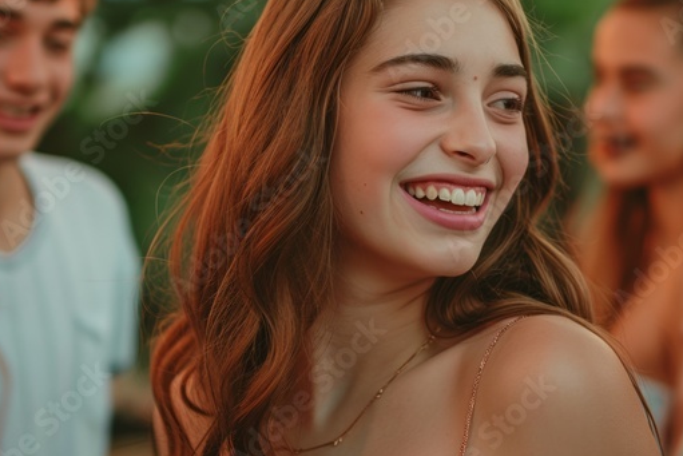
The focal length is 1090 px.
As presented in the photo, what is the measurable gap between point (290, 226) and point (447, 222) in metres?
0.29

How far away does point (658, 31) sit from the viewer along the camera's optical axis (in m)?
3.18

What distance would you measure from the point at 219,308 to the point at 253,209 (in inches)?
7.8

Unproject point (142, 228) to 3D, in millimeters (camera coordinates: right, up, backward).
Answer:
(-644, 0, -3543)

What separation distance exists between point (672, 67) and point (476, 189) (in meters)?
1.61

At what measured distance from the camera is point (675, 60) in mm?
3193

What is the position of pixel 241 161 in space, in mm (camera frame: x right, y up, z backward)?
(-184, 123, -2011)

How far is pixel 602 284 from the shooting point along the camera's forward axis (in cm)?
338

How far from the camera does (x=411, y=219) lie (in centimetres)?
182

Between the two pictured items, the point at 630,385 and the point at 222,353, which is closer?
the point at 630,385

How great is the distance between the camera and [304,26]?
1948mm

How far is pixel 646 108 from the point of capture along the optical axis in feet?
10.5

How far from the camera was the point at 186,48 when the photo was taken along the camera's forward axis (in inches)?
131

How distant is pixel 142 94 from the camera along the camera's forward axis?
3320 mm

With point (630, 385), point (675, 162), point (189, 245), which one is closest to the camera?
point (630, 385)

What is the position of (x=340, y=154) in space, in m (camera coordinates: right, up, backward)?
(0.00, 0.13, -1.91)

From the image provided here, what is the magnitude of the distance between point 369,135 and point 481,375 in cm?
44

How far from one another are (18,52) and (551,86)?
1792mm

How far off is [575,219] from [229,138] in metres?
2.02

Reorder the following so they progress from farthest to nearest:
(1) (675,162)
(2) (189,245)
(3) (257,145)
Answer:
(1) (675,162) → (2) (189,245) → (3) (257,145)

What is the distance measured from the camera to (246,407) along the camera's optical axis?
6.30ft

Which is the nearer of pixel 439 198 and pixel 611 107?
pixel 439 198

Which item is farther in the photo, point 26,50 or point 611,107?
point 611,107
